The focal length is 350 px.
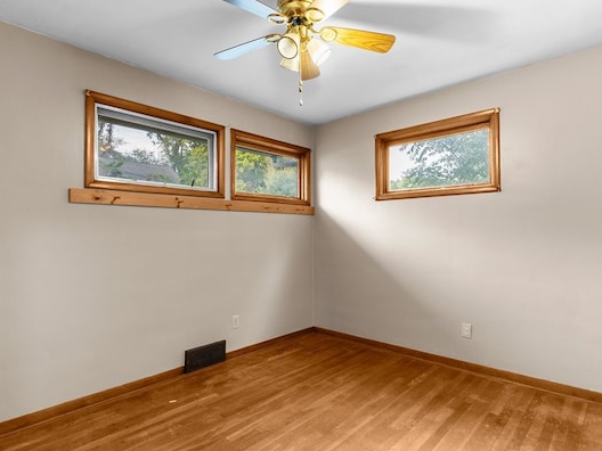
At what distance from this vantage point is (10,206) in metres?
2.16

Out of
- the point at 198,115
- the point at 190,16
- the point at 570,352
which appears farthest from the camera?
the point at 198,115

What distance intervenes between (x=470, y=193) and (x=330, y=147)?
5.55ft

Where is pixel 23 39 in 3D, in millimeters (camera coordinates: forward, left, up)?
(2231, 1744, 1169)

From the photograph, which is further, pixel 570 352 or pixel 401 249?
pixel 401 249

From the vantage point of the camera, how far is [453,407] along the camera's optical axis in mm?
2388

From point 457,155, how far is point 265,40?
2.08 meters

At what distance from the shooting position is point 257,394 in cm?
260

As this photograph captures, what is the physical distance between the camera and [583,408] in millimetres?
2344

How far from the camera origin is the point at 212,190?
3.29 meters

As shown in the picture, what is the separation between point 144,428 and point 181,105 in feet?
8.04

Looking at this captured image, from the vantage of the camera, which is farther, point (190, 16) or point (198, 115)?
point (198, 115)

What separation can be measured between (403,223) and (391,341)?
3.91 feet

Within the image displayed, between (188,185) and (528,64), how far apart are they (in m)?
2.93

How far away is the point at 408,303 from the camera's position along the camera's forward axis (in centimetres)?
340

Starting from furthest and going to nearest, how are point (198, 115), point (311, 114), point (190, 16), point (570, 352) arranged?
point (311, 114)
point (198, 115)
point (570, 352)
point (190, 16)

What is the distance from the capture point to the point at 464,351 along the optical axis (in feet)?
9.96

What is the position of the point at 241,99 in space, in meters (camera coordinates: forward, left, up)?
(3.44, 0.58, 1.23)

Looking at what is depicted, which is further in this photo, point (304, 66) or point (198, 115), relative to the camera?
point (198, 115)

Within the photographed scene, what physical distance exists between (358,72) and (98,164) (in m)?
2.13

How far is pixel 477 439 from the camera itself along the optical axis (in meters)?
2.01

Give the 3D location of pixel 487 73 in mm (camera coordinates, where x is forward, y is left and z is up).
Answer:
(2879, -1525, 1243)

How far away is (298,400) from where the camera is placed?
2507 mm
